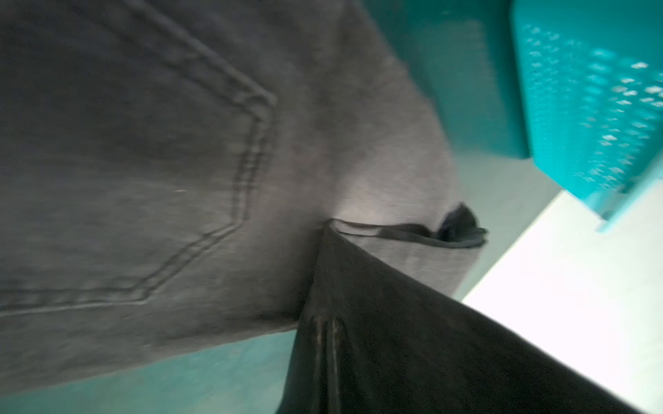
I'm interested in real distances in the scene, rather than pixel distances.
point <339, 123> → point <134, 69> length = 8 cm
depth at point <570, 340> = 53 cm
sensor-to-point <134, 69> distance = 7 cm
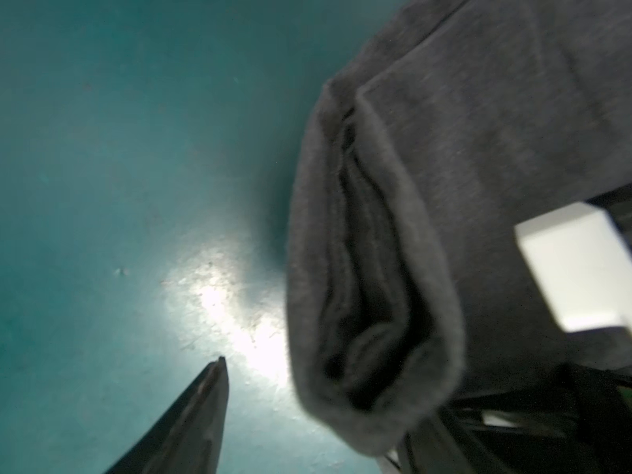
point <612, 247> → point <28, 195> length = 21 cm
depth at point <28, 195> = 12 cm
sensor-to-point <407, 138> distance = 12 cm
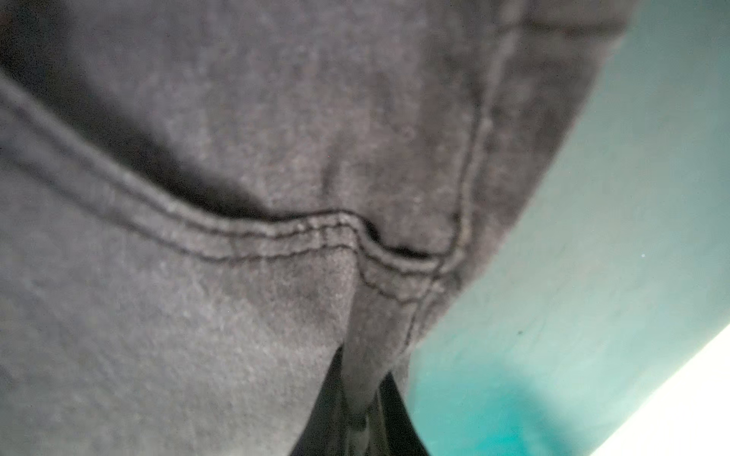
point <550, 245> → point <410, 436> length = 7 cm
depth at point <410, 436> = 6 cm
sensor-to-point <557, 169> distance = 7 cm
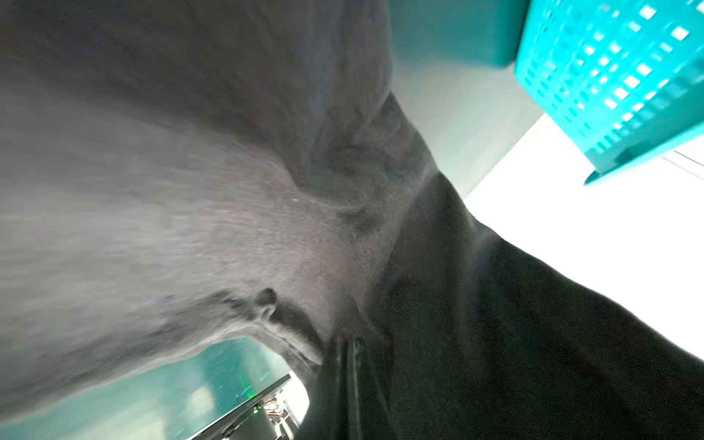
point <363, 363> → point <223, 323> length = 10 cm
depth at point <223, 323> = 14 cm
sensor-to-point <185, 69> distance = 6 cm
